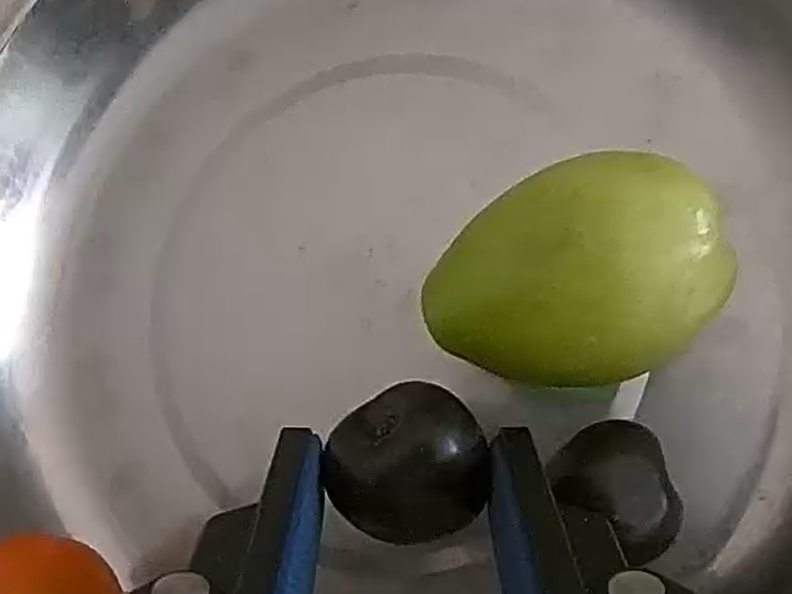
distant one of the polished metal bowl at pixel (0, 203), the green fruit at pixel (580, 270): the polished metal bowl
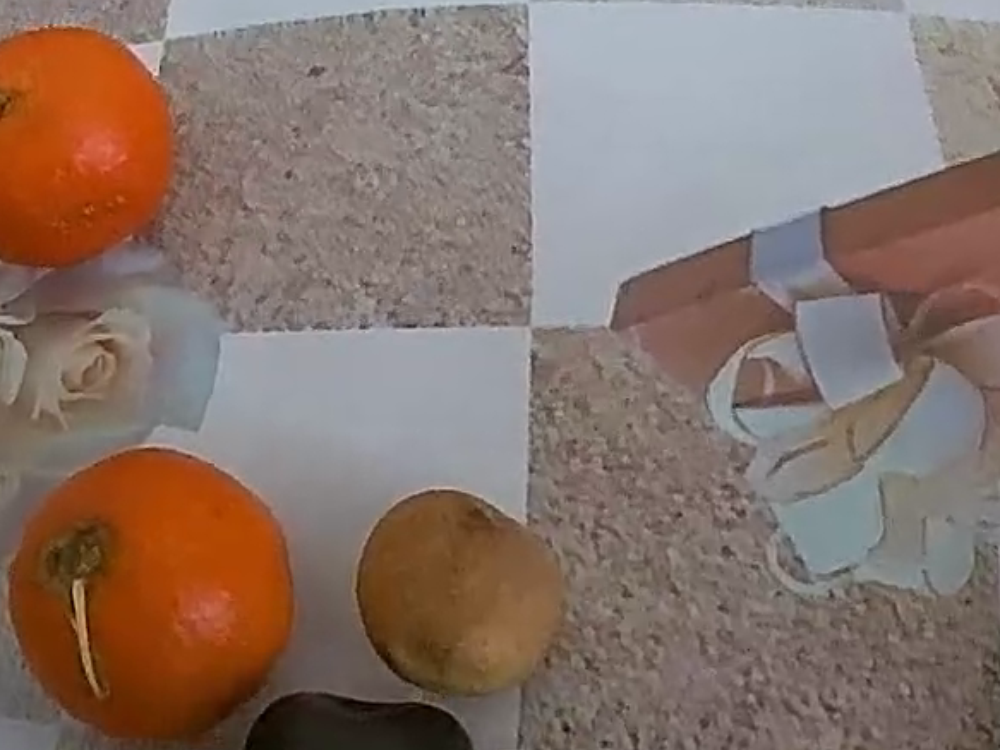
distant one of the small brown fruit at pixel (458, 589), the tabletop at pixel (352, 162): the tabletop
